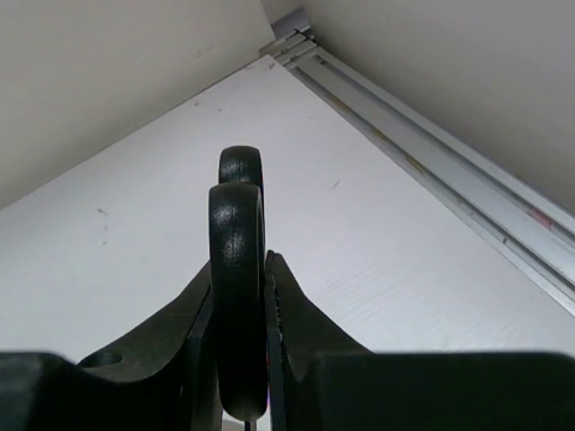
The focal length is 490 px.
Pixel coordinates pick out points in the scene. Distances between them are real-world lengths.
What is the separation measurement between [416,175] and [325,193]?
77 mm

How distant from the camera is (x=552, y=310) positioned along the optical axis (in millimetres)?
294

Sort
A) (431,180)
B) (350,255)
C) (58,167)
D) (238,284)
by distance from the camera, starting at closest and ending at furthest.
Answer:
1. (238,284)
2. (350,255)
3. (431,180)
4. (58,167)

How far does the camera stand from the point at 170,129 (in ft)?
1.889

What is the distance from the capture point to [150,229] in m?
0.466

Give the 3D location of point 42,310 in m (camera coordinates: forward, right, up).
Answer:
(0.442, -0.225, -0.087)

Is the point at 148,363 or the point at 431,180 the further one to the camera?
the point at 431,180

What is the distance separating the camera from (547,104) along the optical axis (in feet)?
1.061

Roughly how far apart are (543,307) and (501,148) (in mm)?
149

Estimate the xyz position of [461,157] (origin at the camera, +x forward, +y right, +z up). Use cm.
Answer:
(41.4, 14.5, 4.8)

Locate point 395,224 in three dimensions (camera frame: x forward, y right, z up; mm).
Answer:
(373, 81, -7)

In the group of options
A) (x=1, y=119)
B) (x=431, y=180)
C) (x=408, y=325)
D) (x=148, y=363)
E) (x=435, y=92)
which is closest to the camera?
(x=148, y=363)

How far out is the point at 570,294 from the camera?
1.008 ft

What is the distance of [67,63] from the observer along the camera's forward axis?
54.2 centimetres

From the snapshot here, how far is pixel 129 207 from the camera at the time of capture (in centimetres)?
50.1

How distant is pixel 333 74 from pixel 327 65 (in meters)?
0.037

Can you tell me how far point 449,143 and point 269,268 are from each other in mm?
340

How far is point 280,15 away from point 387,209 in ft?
1.181

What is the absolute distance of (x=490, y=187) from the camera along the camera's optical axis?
378 millimetres

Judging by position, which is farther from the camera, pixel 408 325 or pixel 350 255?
pixel 350 255

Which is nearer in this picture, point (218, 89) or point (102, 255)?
point (102, 255)

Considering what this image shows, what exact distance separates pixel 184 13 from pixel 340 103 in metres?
0.219

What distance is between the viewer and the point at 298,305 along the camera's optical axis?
0.101m
